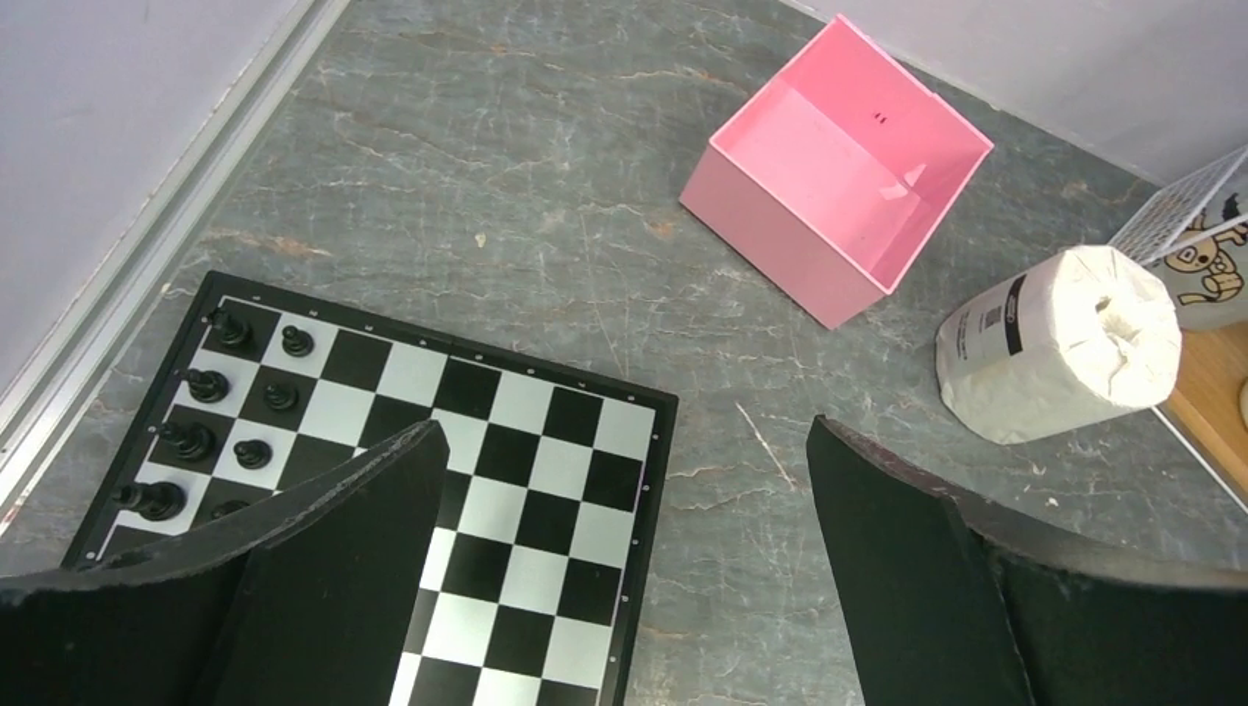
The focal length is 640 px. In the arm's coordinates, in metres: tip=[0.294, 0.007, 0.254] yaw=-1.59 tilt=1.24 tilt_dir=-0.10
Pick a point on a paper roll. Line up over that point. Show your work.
Paper roll: at (1060, 346)
Spot straight below the gripper: (532, 525)
Gap right in the picture: about 0.296 m
Gap up in the picture: about 0.100 m
Picture right, in the arm's axes = (cos(yaw), sin(yaw)) = (cos(-1.59), sin(-1.59)) = (-0.019, -1.000)
Picture up, in the arm's axes = (-sin(yaw), cos(yaw)) = (1.000, -0.019)
Move = gap right * picture right + gap up * picture up = 0.296 * (-0.019, -1.000) + 0.100 * (1.000, -0.019) = (0.094, -0.298) m
New position = tip + move = (0.294, 0.007) + (0.094, -0.298) = (0.388, -0.291) m
Length of the move = sqrt(0.094^2 + (-0.298)^2) = 0.312 m
Already lined up (within 0.02 m)? 0.312 >= 0.02, so no
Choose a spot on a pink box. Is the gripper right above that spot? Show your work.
Pink box: at (841, 177)
Spot straight below the gripper: (532, 525)
Gap right in the picture: about 0.231 m
Gap up in the picture: about 0.274 m
Picture right, in the arm's axes = (cos(yaw), sin(yaw)) = (cos(-1.59), sin(-1.59)) = (-0.019, -1.000)
Picture up, in the arm's axes = (-sin(yaw), cos(yaw)) = (1.000, -0.019)
Move = gap right * picture right + gap up * picture up = 0.231 * (-0.019, -1.000) + 0.274 * (1.000, -0.019) = (0.270, -0.236) m
New position = tip + move = (0.294, 0.007) + (0.270, -0.236) = (0.564, -0.229) m
Length of the move = sqrt(0.270^2 + (-0.236)^2) = 0.359 m
Lined up (within 0.02 m)? 0.359 >= 0.02, so no
